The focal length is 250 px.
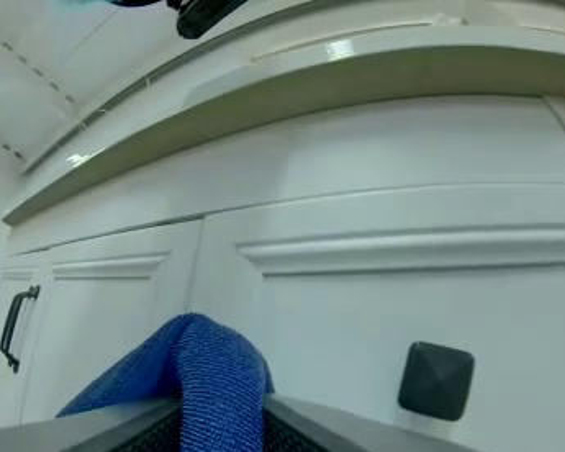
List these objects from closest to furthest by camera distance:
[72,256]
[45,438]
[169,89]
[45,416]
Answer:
[45,438]
[45,416]
[72,256]
[169,89]

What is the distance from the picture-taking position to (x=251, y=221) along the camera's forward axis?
17.0cm

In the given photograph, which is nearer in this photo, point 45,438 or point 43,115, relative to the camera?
point 45,438

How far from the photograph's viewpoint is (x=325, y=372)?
117 mm

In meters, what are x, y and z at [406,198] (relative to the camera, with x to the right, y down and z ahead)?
(0.075, -0.017, 0.149)

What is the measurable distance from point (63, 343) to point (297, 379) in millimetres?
249

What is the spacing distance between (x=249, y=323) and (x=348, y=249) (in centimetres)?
7.1

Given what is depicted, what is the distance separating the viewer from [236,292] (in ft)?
0.48

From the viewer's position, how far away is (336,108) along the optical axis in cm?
21.6

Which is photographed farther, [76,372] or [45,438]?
[76,372]

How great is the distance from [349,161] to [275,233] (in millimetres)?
77

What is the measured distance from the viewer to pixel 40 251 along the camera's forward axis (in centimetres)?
28.0

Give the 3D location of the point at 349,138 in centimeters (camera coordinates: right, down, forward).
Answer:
(5.2, -6.7, 19.3)

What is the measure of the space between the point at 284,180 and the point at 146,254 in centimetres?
13.2

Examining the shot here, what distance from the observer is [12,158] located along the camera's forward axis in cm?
255.9

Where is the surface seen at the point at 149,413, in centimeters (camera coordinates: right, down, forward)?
(-4.3, 6.3, 6.0)

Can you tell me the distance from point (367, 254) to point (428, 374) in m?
0.07

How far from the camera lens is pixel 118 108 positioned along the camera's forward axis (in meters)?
2.05

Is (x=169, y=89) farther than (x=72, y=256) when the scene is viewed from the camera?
Yes

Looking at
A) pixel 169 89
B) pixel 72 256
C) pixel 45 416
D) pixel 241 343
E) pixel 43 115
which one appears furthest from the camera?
pixel 43 115

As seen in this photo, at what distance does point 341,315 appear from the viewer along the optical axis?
0.428 feet

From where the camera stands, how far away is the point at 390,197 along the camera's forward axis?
5.99 inches

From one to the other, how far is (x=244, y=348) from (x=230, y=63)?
1.98m
